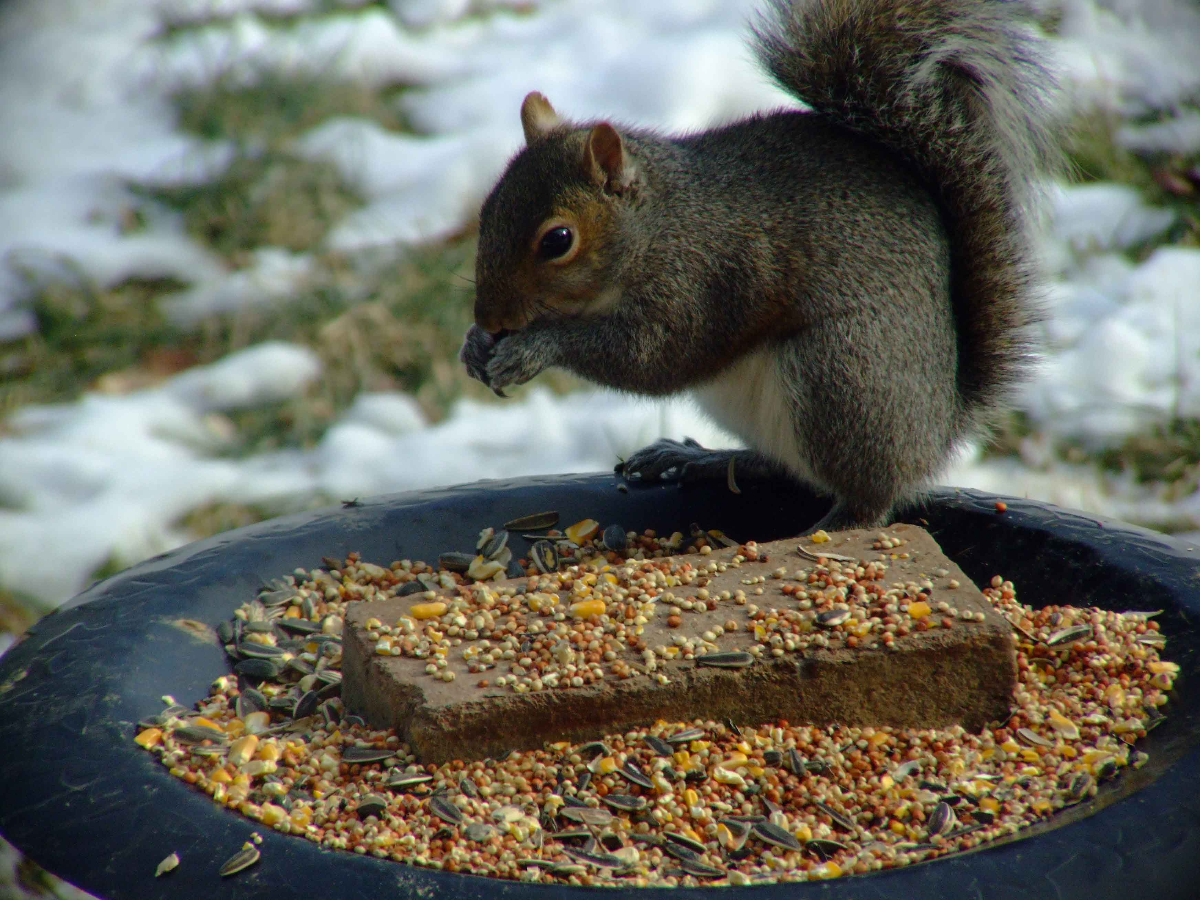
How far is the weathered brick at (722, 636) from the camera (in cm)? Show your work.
Edges: (341, 670), (1006, 623)
Actual size ≈ 19.0 cm
Apparent size = √((1006 − 341)² + (670 − 623)²) = 667 px
Focal length ≈ 13010 px
Depth = focal length × actual size / apparent size = 13010 × 19.0 / 667 = 370.6 cm
